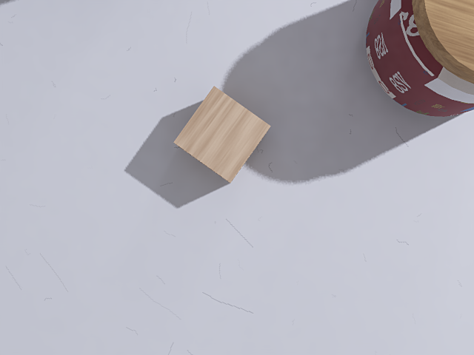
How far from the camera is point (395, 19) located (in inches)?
13.96

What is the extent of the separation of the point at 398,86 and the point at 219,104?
0.100 metres

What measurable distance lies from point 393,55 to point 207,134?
0.353 feet

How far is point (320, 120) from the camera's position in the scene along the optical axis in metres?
0.435

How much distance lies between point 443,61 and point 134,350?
0.244 meters

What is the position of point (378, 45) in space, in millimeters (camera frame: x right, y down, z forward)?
(78, -73, 398)

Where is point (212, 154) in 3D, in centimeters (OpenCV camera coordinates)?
(-1.3, -1.2, 39.5)

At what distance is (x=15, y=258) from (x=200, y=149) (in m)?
0.135

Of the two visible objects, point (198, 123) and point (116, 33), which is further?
point (116, 33)

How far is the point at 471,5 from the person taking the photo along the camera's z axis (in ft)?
1.054

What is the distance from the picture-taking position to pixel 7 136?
1.420 feet

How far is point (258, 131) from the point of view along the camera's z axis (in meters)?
0.396

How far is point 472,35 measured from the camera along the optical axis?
321 millimetres

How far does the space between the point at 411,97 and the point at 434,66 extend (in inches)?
2.49

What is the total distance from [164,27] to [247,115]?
85 mm

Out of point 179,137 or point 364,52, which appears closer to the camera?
point 179,137

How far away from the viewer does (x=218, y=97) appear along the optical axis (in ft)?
1.298

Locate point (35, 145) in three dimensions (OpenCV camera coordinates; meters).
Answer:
(-0.122, -0.019, 0.433)

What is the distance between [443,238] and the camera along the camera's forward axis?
0.434m

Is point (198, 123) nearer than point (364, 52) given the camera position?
Yes

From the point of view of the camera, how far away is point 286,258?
433 mm
